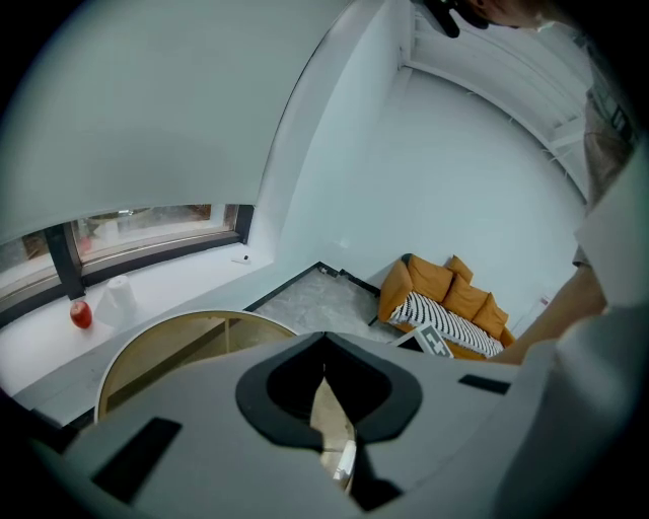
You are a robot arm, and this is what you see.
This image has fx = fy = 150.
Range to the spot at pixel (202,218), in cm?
89.4 centimeters
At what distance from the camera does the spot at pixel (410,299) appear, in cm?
114.6 centimeters
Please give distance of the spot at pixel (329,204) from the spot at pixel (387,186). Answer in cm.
72.7 centimeters
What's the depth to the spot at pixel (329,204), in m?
1.206 meters
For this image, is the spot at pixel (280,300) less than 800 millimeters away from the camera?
no
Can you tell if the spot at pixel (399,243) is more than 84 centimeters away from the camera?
yes
